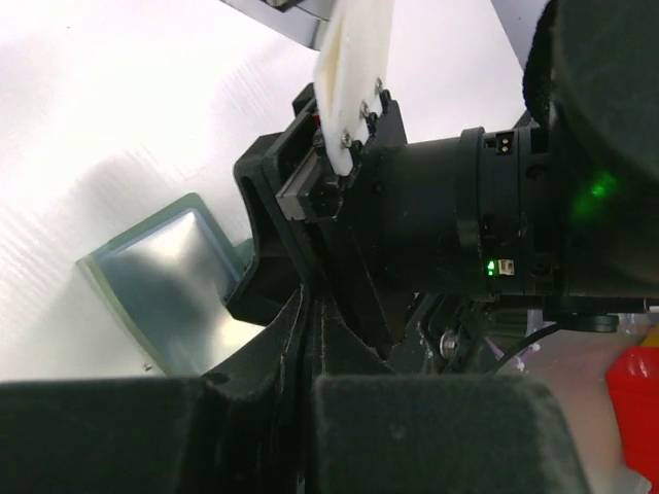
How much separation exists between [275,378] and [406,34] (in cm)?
39.0

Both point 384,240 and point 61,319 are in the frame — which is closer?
point 384,240

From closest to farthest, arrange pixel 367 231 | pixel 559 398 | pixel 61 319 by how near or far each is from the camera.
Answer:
pixel 367 231 → pixel 61 319 → pixel 559 398

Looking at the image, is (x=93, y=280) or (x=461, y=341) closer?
(x=93, y=280)

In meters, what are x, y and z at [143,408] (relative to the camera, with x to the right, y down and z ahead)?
(-0.015, 0.013, 0.032)

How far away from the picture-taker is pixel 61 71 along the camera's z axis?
0.212m

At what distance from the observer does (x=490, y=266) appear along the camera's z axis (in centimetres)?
12.5

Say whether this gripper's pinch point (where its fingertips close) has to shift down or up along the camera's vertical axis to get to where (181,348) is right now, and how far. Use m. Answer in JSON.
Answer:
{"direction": "down", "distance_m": 0.037}

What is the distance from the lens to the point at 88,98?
0.218 meters

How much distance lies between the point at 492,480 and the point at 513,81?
1.807 ft

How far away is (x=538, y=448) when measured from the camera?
30mm

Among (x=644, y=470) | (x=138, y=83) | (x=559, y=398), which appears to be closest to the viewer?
(x=138, y=83)

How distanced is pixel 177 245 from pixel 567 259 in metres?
0.202

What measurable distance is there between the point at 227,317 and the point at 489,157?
7.33 inches

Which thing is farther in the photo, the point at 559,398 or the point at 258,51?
the point at 559,398

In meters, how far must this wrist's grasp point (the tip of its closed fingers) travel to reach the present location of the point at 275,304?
0.045

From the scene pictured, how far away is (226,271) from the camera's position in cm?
25.4

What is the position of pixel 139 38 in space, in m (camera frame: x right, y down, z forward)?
(-0.114, -0.127, 0.237)

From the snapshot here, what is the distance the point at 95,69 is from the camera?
0.726ft

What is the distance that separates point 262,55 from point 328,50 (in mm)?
209

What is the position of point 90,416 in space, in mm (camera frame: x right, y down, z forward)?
(-19, 13, 32)

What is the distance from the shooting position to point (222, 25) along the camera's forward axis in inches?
10.60

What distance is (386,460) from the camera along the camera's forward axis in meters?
0.030

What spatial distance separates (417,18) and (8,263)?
15.33 inches

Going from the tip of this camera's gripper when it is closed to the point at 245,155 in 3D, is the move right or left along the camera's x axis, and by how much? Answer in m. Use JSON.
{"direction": "left", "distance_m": 0.022}

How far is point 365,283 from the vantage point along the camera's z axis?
133 mm

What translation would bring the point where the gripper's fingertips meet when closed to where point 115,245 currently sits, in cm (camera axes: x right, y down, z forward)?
(-11.2, -2.2, 7.0)
